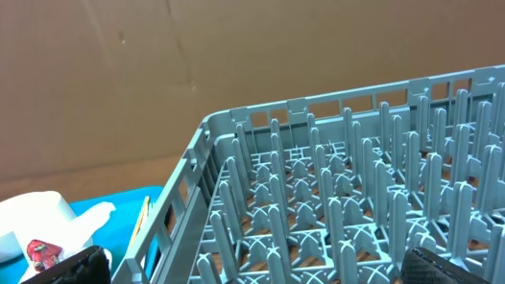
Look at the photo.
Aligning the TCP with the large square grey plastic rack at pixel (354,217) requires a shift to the right.
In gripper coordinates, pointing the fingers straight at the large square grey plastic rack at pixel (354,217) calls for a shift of 10.9 cm to the right and 14.1 cm down.
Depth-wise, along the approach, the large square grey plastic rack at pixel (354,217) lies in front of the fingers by 21.2 cm.
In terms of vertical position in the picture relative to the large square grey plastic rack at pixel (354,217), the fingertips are further down.
